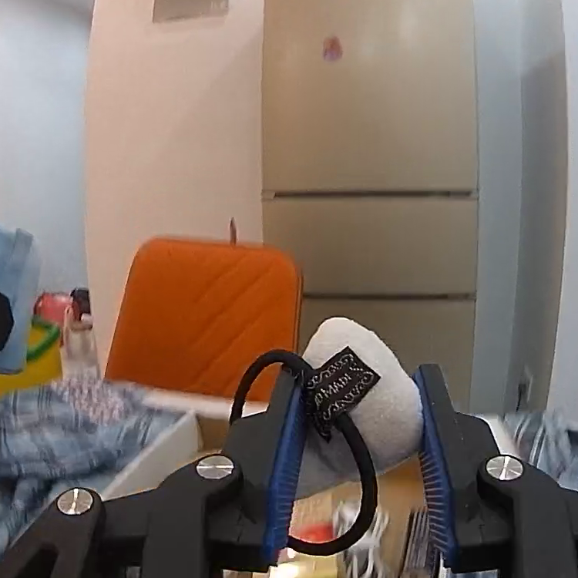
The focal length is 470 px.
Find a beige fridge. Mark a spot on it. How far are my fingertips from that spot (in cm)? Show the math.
Where the fingertips would meet: at (364, 384), depth ≈ 12.9 cm
Beige fridge: at (367, 1), depth ≈ 103.5 cm
Forward = object depth - fingertip depth = 103.5 - 12.9 = 90.6 cm
Right of the fingertips ≈ 1.7 cm
Down from the fingertips ≈ -65.1 cm
Straight-line distance = sqrt(forward^2 + right^2 + down^2) = sqrt(90.6^2 + 1.7^2 + (-65.1)^2) = 111.6 cm
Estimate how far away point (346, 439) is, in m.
0.098
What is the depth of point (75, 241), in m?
3.086
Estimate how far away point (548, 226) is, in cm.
129.8
